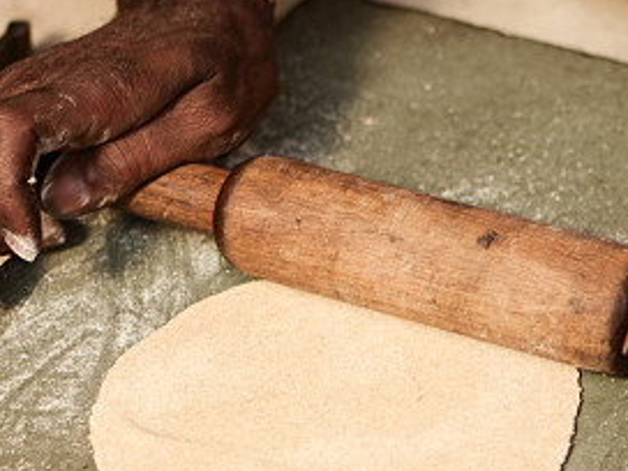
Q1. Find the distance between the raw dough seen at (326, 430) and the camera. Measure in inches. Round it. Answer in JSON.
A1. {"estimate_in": 39}

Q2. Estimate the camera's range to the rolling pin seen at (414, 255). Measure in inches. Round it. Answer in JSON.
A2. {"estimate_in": 40}

